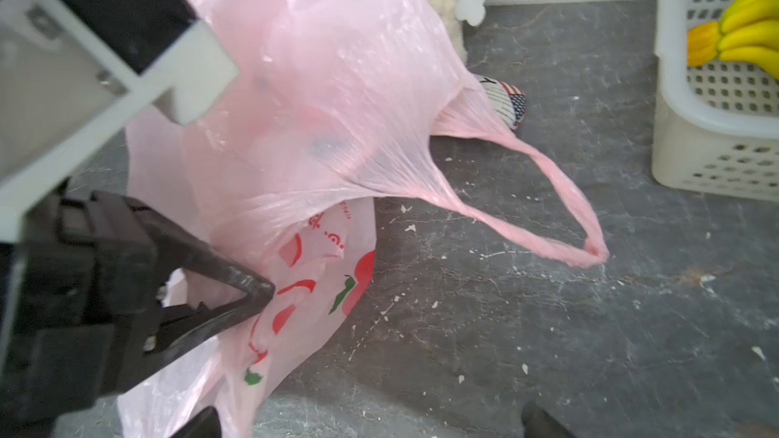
Prompt: What vertical correction in the tool frame aligns the tool tip with the white basket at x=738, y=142?
Response: 5.7cm up.

Prompt: Does the white basket appear on the right-hand side relative to the gripper? (Y/N)
Response: Y.

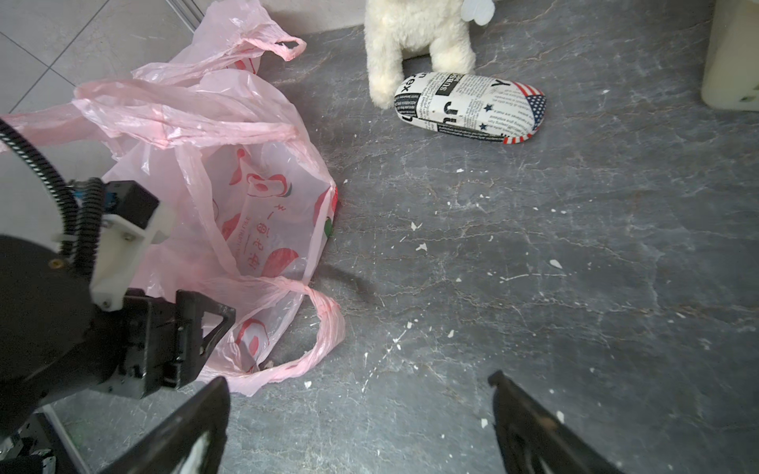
Prompt: What vertical correction in the tool frame aligns the tool tip with the white plush dog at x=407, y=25?
Response: 15.0cm up.

Prompt: Does the white plush dog appear on the right-hand side relative to the gripper? (Y/N)
Response: Y.

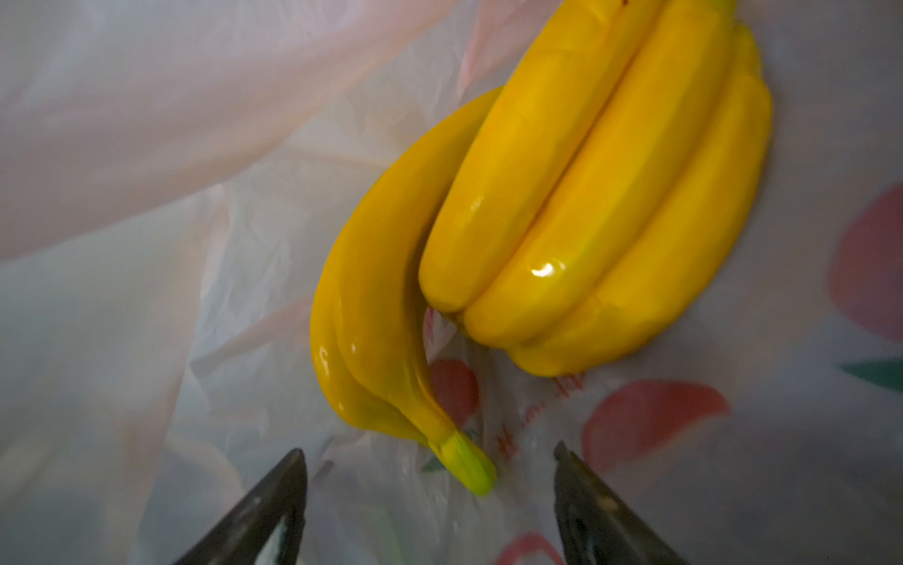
Prompt: What vertical correction in the tool frame aligns the tool tip with the yellow banana at x=575, y=61?
Response: 10.1cm up.

Prompt: Does the yellow banana at x=575, y=61 appear on the right-hand side relative to the gripper? (Y/N)
Response: Y.

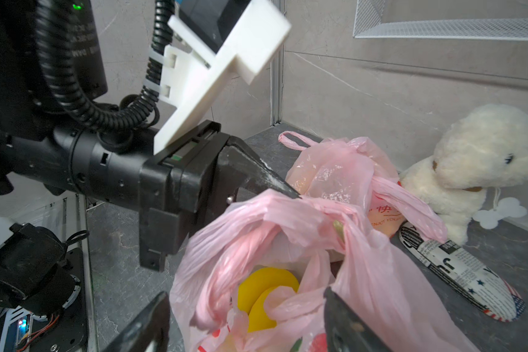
Prompt: Does the white plush dog appear on the right-hand side relative to the gripper? (Y/N)
Response: Y.

